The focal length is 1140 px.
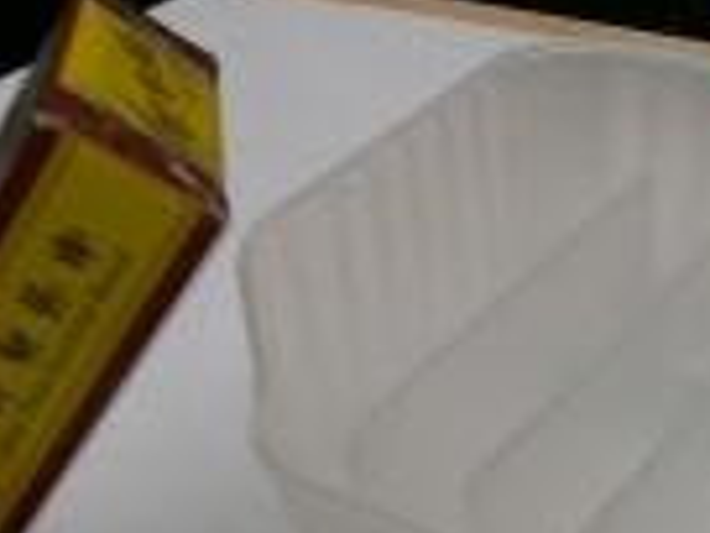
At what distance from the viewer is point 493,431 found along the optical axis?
260 mm

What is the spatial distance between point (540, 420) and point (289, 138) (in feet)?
0.956

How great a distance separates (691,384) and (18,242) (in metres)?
0.184

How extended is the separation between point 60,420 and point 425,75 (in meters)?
0.424

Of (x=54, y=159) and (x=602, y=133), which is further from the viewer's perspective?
(x=602, y=133)

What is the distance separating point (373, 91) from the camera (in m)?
0.527

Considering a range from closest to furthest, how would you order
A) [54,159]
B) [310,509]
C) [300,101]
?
[54,159], [310,509], [300,101]

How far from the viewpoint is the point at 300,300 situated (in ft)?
0.843

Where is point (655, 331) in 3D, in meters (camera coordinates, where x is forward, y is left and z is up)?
(0.252, -0.067, -0.015)

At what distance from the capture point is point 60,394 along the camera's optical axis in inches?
5.09

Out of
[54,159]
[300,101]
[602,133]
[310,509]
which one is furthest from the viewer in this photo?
[300,101]

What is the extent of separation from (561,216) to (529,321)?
5.9 cm

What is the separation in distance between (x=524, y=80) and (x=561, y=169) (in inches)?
1.04

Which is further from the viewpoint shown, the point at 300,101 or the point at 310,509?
the point at 300,101

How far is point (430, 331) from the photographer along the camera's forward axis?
29.4 centimetres

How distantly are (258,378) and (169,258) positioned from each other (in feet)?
0.430

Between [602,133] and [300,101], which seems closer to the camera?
[602,133]

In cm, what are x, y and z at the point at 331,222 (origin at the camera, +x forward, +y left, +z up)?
(26.2, 0.5, 1.0)

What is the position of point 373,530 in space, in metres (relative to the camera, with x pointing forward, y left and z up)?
(0.226, -0.004, -0.053)

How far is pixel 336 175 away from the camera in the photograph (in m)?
0.264

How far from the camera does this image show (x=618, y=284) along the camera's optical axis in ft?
0.965

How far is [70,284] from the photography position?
0.124 metres

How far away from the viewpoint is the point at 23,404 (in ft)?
0.425
